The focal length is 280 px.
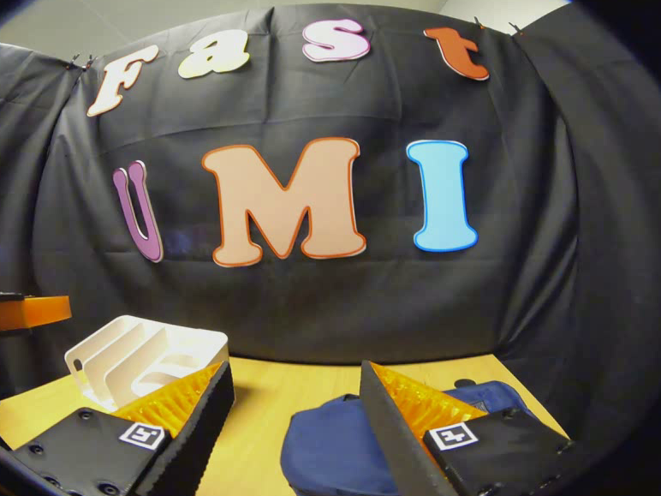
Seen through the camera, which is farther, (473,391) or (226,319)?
(226,319)

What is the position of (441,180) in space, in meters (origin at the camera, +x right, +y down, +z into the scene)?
(0.266, -0.180, 0.598)

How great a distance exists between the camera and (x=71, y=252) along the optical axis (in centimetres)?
54.2

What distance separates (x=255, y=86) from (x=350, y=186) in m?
0.387

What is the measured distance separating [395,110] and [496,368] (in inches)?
30.68

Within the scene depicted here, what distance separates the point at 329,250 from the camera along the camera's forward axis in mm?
612

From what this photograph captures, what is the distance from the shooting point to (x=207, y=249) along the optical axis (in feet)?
2.023

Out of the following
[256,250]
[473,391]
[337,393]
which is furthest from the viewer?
[256,250]

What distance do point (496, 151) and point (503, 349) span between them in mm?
614

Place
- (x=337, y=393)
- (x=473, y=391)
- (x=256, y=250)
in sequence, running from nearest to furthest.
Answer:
(x=473, y=391), (x=337, y=393), (x=256, y=250)

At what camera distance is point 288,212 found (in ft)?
1.971

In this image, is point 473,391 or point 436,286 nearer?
point 473,391

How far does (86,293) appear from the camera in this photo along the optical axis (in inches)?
23.24

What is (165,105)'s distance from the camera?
565 mm

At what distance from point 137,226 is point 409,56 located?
2.975ft

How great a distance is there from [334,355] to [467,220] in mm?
502

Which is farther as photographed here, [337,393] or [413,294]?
[413,294]

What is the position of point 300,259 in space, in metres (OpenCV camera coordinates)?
(-0.069, 0.029, 0.621)

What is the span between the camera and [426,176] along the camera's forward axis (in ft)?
1.967

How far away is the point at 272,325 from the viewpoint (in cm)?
64.5

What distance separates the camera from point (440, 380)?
1.798ft

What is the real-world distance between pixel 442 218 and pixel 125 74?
1135mm

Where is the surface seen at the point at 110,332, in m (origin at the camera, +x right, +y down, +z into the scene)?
(-0.465, 0.208, 0.420)
